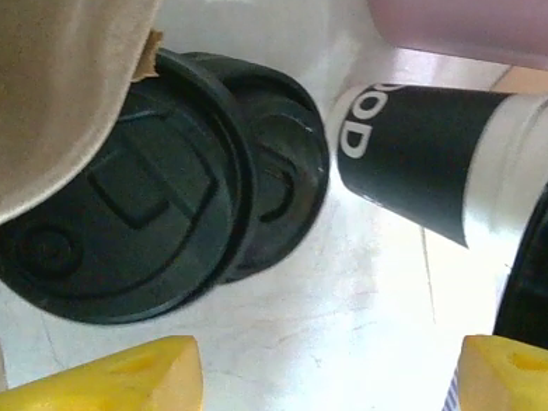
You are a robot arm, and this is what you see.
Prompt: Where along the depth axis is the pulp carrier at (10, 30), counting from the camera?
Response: It's 0.120 meters away.

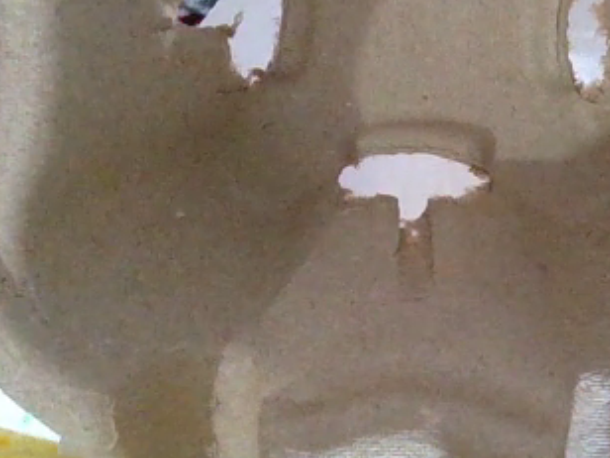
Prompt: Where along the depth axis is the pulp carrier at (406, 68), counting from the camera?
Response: It's 0.109 meters away.

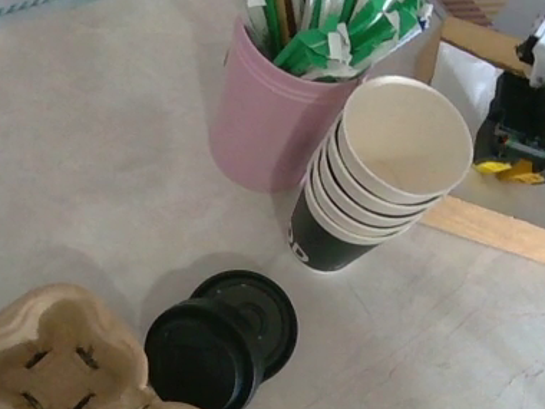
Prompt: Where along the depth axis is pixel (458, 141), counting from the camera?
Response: It's 0.372 meters away.

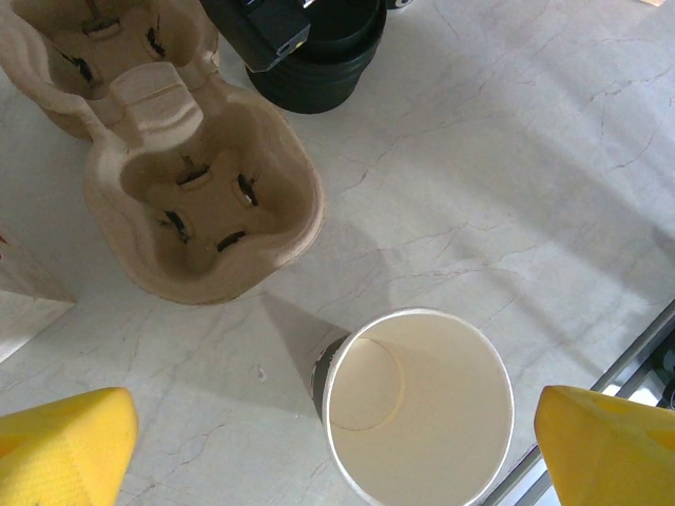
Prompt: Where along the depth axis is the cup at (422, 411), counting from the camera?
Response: It's 0.250 meters away.

